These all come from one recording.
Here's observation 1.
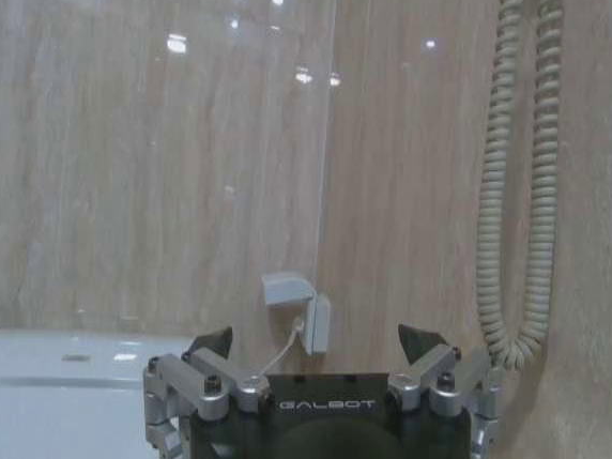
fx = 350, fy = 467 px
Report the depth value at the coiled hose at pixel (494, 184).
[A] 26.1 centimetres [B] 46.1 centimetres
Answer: A
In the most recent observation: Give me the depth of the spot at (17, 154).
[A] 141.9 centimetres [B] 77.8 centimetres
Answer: B
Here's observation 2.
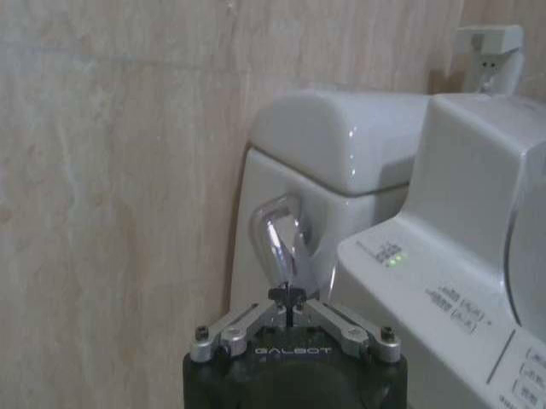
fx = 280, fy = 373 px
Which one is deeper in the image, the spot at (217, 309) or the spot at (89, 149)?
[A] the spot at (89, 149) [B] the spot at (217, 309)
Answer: B
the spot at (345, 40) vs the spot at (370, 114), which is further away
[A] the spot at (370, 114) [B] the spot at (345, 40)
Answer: B
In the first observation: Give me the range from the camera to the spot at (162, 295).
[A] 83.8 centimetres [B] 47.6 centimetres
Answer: A
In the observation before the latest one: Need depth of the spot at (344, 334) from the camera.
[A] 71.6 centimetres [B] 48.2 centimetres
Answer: A
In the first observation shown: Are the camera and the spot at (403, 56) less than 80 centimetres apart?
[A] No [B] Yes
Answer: B
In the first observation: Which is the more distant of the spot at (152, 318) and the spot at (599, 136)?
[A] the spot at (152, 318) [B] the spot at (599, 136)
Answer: A
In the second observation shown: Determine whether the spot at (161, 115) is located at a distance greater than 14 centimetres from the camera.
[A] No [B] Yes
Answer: B
